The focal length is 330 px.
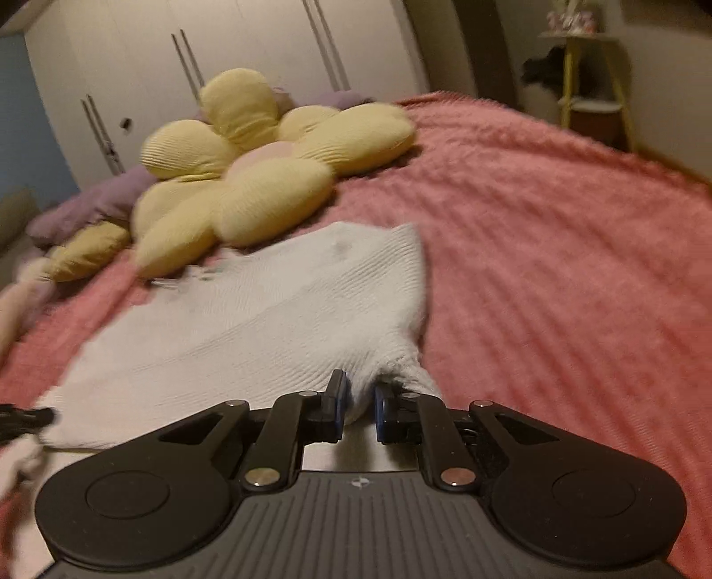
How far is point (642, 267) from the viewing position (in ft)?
0.501

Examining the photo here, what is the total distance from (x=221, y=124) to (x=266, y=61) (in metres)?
1.450

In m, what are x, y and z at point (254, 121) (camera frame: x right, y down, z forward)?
(-0.199, -0.338, 0.538)

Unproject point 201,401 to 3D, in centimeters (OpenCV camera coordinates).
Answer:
(-9.1, 5.7, 16.9)

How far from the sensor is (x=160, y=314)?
293 mm

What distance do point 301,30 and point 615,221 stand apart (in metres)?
1.978

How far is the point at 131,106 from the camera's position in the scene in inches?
57.64

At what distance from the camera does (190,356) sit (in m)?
0.223

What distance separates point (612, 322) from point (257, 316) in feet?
0.741

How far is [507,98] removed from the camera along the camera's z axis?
2453 mm

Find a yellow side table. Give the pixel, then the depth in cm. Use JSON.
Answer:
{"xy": [569, 78], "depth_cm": 114.4}

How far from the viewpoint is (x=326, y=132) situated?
17.85 inches

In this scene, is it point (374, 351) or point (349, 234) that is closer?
point (374, 351)

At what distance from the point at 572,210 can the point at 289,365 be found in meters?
0.230

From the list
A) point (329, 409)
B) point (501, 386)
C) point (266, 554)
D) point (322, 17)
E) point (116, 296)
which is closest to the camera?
point (266, 554)

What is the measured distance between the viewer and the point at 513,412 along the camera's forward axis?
0.082 metres

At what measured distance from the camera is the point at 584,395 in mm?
115

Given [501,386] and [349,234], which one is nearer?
[501,386]
